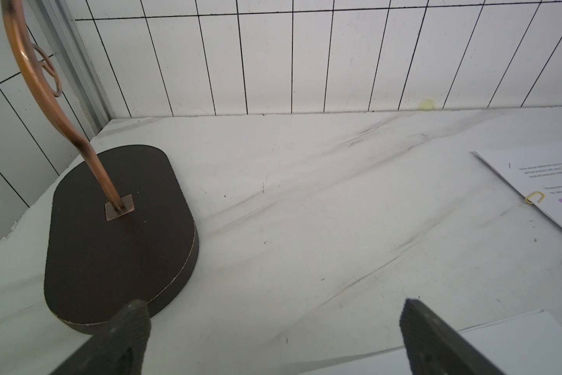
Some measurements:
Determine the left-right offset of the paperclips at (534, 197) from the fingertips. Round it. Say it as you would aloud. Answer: Right twenty-seven centimetres.
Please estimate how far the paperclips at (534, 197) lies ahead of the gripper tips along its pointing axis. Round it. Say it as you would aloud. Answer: Sixteen centimetres.
